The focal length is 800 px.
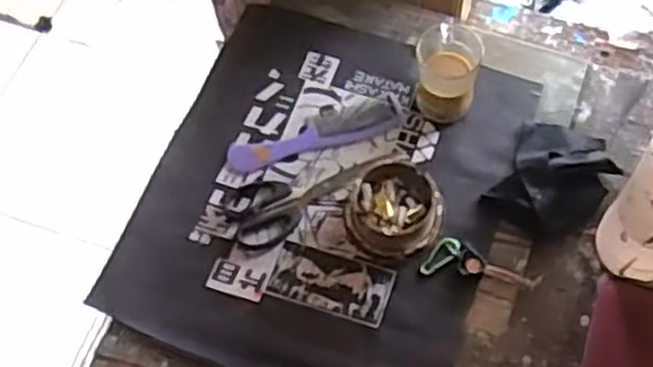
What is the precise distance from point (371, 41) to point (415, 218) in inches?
9.89

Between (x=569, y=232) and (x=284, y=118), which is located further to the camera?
(x=284, y=118)

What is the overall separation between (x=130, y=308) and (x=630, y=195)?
49.8 centimetres

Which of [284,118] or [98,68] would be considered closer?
[284,118]

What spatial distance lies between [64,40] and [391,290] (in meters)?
1.229

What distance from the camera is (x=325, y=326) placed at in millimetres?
797

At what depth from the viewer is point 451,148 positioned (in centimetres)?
86.5

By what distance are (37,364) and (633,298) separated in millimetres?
1157

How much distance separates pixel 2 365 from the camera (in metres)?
1.531

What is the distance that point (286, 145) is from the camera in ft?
2.918

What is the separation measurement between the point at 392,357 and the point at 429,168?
0.211 meters

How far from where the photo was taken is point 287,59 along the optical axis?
0.931 meters

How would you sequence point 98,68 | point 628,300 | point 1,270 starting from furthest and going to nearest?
point 98,68
point 1,270
point 628,300

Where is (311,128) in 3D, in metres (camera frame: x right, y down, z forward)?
(-0.016, -0.061, 0.895)

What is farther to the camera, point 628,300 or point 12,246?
point 12,246

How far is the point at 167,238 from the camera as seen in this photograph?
0.848m

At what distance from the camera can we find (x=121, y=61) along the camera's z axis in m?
1.768

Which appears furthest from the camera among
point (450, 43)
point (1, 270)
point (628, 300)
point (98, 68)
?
point (98, 68)

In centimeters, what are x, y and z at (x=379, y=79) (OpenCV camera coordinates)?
(6.0, -11.8, 91.7)

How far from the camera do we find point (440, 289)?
2.623 feet

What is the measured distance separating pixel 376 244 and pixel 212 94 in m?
0.267

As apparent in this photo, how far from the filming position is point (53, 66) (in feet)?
5.750

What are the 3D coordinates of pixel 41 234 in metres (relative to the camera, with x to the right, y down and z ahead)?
(-0.551, 0.100, 1.616)
